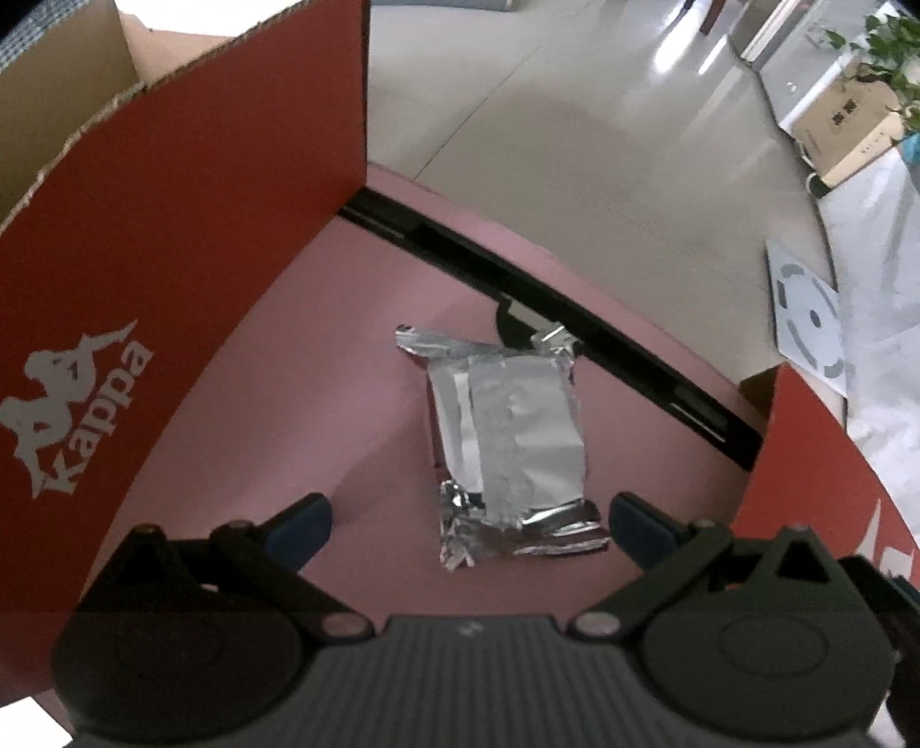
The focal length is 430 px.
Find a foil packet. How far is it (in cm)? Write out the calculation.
Position in the image: (506, 430)
Opposite edges: (486, 343), (522, 554)
Size in pixels = √((522 - 486)² + (554 - 343)²) = 214 px
Physical size ≈ 7.6 cm
Depth = focal length × physical size / size in pixels = 430 × 7.6 / 214 = 15.3 cm
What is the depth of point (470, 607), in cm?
14.8
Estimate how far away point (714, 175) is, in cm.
67.2
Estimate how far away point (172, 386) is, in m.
0.14
